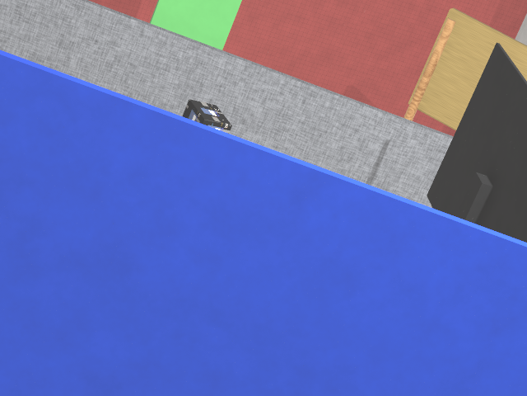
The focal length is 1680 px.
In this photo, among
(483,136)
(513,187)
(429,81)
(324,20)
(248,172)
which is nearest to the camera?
(248,172)

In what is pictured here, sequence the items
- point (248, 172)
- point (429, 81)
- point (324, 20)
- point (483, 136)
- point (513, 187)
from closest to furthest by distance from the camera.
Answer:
1. point (248, 172)
2. point (513, 187)
3. point (483, 136)
4. point (429, 81)
5. point (324, 20)

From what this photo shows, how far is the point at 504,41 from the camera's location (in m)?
4.925

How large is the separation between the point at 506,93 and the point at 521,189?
298mm

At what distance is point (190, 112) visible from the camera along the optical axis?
3.458 metres

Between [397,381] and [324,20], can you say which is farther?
[324,20]

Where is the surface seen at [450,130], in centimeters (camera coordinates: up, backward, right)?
(26.4, -660.9, 73.3)

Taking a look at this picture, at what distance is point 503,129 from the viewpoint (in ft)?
11.073

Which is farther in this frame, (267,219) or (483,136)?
(483,136)

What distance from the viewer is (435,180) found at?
3667 millimetres

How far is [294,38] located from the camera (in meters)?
6.262

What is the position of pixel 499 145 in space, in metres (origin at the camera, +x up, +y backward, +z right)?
(0.105, -3.370, 0.473)

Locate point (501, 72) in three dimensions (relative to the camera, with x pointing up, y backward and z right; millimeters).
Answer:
(260, -3483, 492)

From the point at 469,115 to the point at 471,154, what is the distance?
11.7 cm

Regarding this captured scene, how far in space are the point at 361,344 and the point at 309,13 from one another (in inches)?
140.44

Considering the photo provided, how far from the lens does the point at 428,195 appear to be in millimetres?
3677

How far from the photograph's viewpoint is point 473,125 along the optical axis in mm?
3540

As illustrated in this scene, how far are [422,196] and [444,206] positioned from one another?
21.79 inches

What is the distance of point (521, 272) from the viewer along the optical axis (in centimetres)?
273.7

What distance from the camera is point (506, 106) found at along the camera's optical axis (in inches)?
133.80

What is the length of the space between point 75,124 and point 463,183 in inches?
43.96

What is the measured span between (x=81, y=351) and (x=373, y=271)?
503mm

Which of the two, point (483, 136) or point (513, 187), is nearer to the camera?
point (513, 187)
